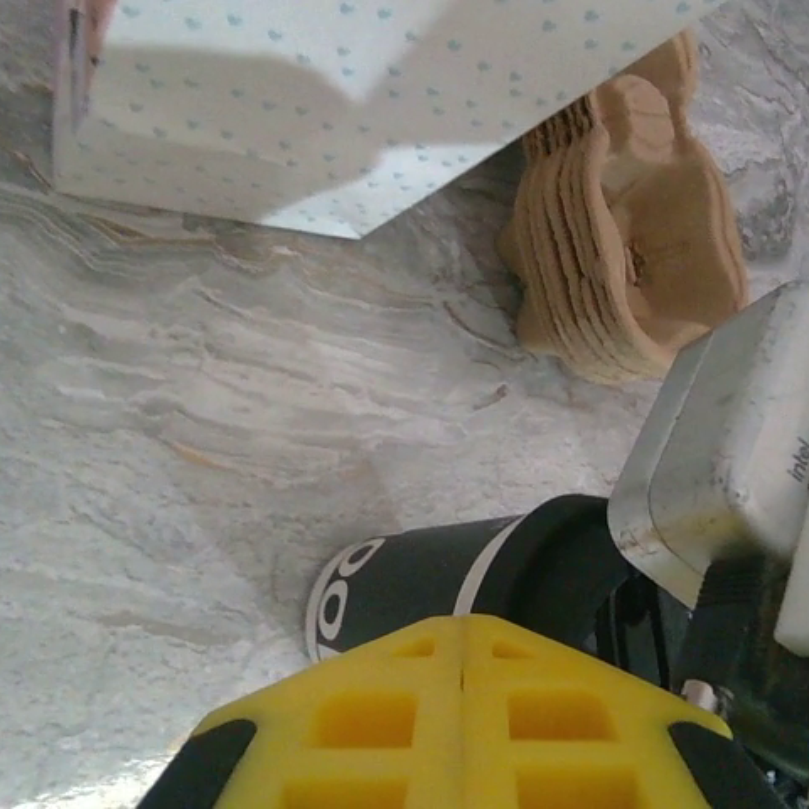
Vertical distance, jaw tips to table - 6 inches.
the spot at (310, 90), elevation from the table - 4 inches.
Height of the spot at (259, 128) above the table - 3 inches.
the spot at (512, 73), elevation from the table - 5 inches.
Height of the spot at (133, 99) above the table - 3 inches.
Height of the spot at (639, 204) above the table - 2 inches.
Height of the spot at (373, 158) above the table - 3 inches.
